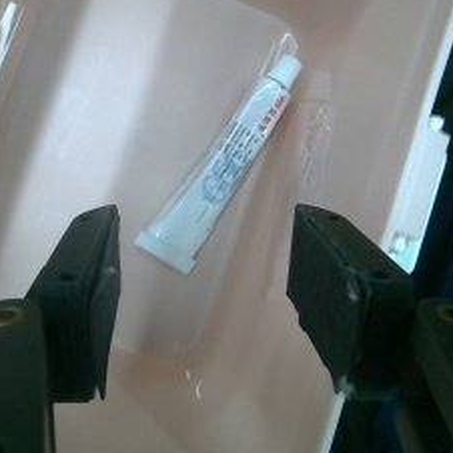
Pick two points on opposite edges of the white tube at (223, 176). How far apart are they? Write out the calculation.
True size ≈ 11.1 cm
Opposite edges: (161, 257), (288, 92)
Apparent size = √((288 - 161)² + (257 - 92)²) = 208 px
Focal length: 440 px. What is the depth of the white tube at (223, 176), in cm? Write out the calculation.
Distance from the camera = focal length × true size / apparent size = 440 × 11.1 / 208 = 23.5 cm
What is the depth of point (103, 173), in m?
0.24
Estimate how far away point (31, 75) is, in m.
0.23
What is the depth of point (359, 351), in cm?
7.4
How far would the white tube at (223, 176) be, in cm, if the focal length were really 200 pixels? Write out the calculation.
Distance from the camera = focal length × true size / apparent size = 200 × 11.1 / 208 = 10.7 cm
